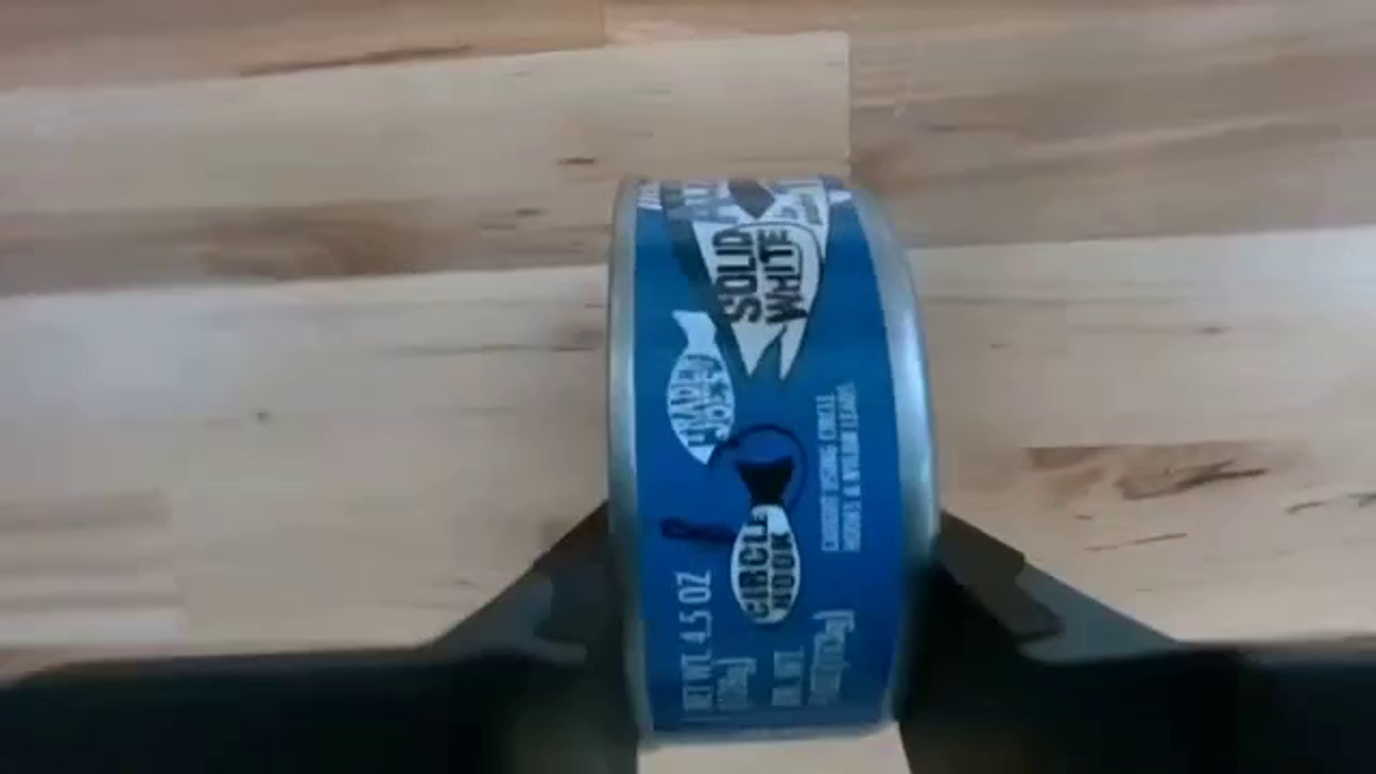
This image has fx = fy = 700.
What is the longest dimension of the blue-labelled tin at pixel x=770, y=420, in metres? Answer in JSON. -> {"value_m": 0.069}
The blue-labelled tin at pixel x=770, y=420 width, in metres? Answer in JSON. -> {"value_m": 0.035}
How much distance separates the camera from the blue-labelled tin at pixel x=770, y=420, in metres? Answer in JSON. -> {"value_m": 0.075}
